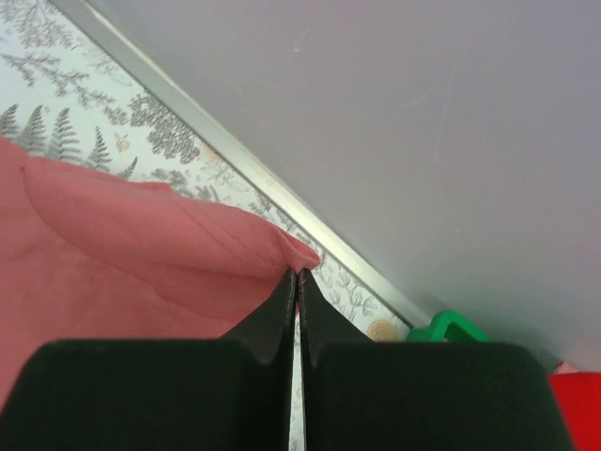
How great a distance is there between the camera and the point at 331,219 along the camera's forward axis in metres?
0.401

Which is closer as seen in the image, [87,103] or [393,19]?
[393,19]

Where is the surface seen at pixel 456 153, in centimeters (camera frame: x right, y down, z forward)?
(11.0, -5.4, 25.9)

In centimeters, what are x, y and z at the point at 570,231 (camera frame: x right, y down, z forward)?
(18.4, 0.1, 24.9)

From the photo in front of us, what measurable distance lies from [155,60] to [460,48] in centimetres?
30.2

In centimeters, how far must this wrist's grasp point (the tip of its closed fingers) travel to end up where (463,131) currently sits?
16.8

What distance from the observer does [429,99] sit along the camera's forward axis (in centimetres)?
24.3

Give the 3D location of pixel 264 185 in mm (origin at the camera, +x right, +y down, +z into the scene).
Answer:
(-38, -45, 381)

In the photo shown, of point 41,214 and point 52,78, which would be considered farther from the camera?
point 52,78

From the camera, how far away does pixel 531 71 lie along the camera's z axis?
19.6 cm

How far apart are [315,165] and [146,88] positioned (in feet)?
0.599

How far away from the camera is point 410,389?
31mm

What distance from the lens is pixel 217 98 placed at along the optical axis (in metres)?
0.378

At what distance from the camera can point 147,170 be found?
1.107 ft

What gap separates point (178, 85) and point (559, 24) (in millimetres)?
329

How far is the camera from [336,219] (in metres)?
0.398

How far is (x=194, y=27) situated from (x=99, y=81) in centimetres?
10.4

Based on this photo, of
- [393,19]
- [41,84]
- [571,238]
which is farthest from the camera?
[41,84]

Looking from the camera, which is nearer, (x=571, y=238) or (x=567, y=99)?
(x=567, y=99)

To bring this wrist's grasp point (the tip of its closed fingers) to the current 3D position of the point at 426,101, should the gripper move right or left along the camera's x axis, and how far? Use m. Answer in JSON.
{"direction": "right", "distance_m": 0.085}

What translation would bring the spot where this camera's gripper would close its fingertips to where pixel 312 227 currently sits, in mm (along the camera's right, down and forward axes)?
(13, -21, 240)

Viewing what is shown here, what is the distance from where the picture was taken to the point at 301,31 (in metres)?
0.265

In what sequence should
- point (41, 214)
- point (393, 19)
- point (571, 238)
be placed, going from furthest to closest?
point (41, 214) → point (571, 238) → point (393, 19)

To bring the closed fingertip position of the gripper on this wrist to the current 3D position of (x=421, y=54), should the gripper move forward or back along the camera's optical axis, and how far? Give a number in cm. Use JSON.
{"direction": "forward", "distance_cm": 7.6}

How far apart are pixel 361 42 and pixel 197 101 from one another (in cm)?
20.4

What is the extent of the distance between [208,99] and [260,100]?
0.071m

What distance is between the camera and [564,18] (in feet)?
0.566
